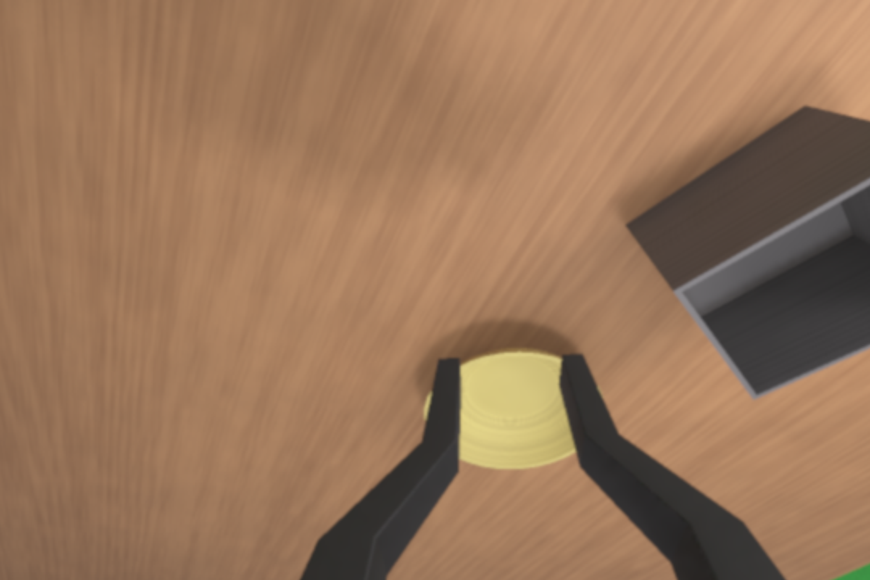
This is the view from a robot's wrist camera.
How far away along the pointing direction is the bin at (822, 265) from the gripper fingertips? I need it in mm.
=> 107 millimetres
I'm aiming for the bowl at (513, 410): left or right from here?
=> right
Before grasping the bin at (822, 265), does the gripper need to go left? Yes or no?
=> no
How far ahead along the tool axis is the bowl at (513, 410) from the TCP? I need it in mm.
=> 126 millimetres
Tell me the sideways distance I'd have to cover to line up with the spot at pixel (81, 165). I need it in mm.
=> 235 millimetres left
So how far away from us is the spot at pixel (81, 165) in this picture? I need it in mm.
=> 217 millimetres
